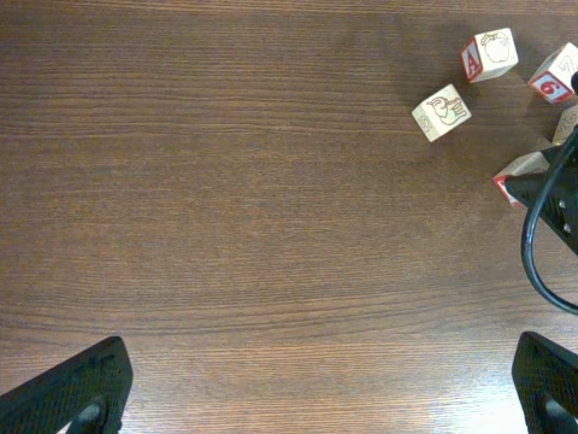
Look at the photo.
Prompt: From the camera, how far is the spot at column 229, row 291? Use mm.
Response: It's 328 millimetres away.

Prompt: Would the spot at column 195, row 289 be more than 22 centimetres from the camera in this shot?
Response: yes

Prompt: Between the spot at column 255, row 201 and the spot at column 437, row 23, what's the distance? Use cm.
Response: Just about 22.2 centimetres.

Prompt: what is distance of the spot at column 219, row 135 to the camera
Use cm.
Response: About 33.3 centimetres from the camera.

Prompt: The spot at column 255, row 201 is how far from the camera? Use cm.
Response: 33.0 centimetres from the camera.

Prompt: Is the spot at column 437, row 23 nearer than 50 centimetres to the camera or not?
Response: yes

